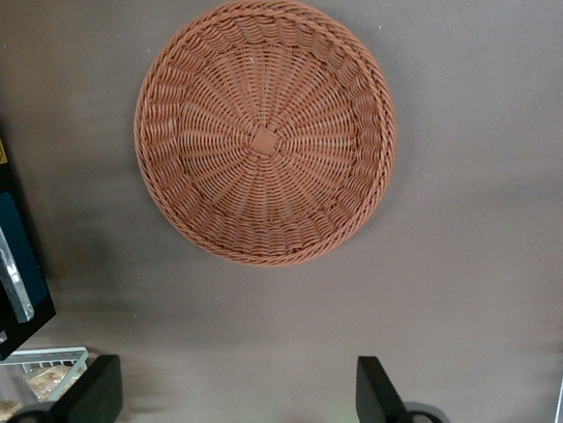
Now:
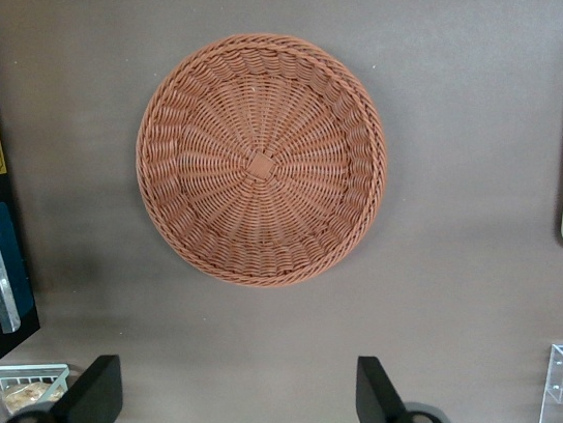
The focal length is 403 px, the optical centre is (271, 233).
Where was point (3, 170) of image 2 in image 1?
[4, 160]
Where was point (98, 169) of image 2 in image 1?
[99, 153]
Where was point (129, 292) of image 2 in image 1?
[140, 276]
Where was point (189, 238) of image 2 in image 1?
[195, 220]
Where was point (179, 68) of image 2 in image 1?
[172, 43]
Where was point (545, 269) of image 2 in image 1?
out of view
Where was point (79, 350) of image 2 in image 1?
[95, 333]
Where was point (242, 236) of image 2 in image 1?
[249, 215]
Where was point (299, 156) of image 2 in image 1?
[304, 128]
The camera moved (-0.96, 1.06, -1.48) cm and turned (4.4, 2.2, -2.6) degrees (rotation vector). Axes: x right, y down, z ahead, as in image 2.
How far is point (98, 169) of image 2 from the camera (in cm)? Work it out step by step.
Same point in image 1: (99, 153)
Lens distortion: small
Corrected for the turn = (99, 153) rotated by (-4.4, -2.2, 2.6) degrees = (86, 176)
Disparity in x = 86 - 98 = -12 px
Pixels from centre = 86 - 271 = -185 px
Depth = (focal length × move right - pixels from centre × move ahead) / disparity = (403 × (-0.96) - (-185) × (-1.48)) / (-12) = (-386.88 - 273.8) / (-12) = -660.68 / (-12) = 55.1 cm
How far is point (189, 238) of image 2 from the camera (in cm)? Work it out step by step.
Same point in image 1: (195, 220)
Lens distortion: small
Corrected for the turn = (195, 220) rotated by (-4.4, -2.2, 2.6) degrees = (179, 247)
Disparity in x = 179 - 189 = -10 px
Pixels from centre = 179 - 271 = -92 px
Depth = (focal length × move right - pixels from centre × move ahead) / disparity = (403 × (-0.96) - (-92) × (-1.48)) / (-10) = (-386.88 - 136.16) / (-10) = -523.04 / (-10) = 52.3 cm
